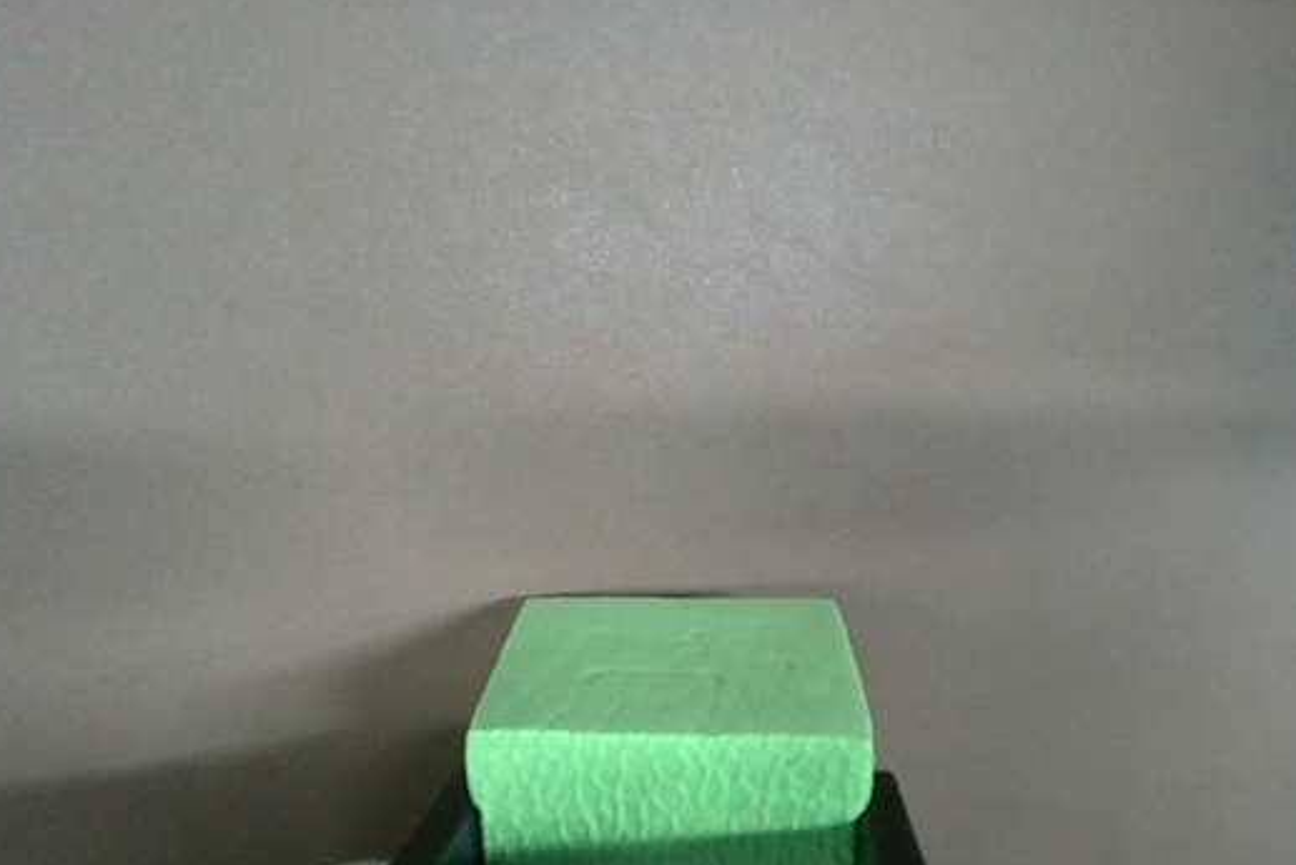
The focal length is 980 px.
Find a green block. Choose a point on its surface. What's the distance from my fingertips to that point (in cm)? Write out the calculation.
Where the fingertips would meet: pixel (676, 846), depth: about 16.4 cm
Green block: pixel (670, 750), depth: about 13.7 cm
Ahead = object depth - fingertip depth = 13.7 - 16.4 = -2.7 cm
Right of the fingertips: about 0.1 cm
Down from the fingertips: about -2.4 cm
Distance = sqrt(ahead^2 + right^2 + down^2) = sqrt((-2.7)^2 + 0.1^2 + (-2.4)^2) = 3.6 cm
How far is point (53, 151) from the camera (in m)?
0.16
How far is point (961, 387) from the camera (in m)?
0.23
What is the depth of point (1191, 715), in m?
0.28
